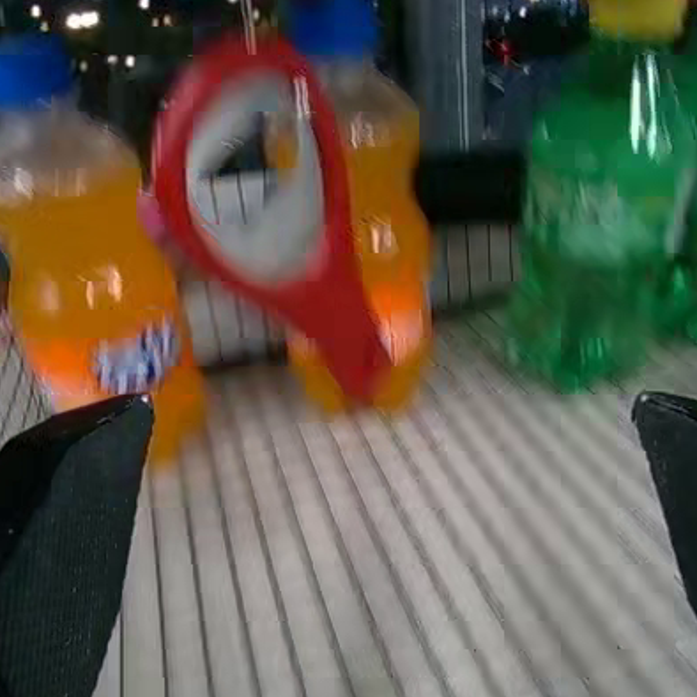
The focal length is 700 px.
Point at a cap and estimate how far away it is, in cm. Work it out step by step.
Pixel: (22, 73)
Edge pixels: (10, 38), (32, 105)
Span in pixels = sqrt((32 - 10)**2 + (105 - 38)**2) = 71 px
Real span ~ 2.1 cm
Distance = focal length * real span / span in pixels = 700 * 2.1 / 71 = 20.7 cm
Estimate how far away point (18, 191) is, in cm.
22.3
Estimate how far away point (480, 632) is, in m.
0.21
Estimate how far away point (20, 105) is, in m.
0.23
